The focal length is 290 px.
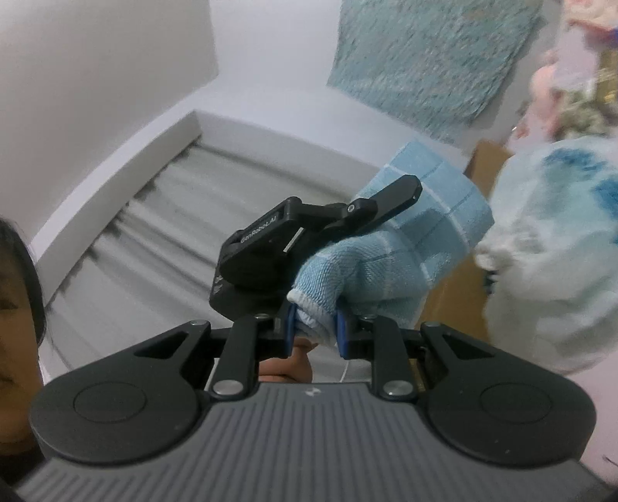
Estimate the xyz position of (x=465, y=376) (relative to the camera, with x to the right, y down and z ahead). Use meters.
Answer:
(0.036, 0.033, 0.056)

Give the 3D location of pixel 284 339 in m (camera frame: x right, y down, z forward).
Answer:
(-0.009, 0.034, 0.093)

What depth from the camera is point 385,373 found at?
6.3 centimetres

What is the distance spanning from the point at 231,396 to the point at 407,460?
0.04 metres

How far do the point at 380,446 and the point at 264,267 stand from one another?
0.507 feet

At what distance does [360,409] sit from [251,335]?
0.143 ft

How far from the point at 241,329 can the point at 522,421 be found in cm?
8.3

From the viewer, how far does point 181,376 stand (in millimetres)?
58

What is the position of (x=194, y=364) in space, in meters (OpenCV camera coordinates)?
(-0.033, 0.035, 0.071)

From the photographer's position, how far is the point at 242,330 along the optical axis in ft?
0.28

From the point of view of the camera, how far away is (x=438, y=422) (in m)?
0.04

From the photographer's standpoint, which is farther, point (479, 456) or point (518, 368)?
point (518, 368)

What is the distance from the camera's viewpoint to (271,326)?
9.9cm

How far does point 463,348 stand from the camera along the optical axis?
0.07 m

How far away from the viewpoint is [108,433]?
0.112 feet

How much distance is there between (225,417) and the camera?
4.7 cm

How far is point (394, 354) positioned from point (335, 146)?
2102mm

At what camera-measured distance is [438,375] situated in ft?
0.21
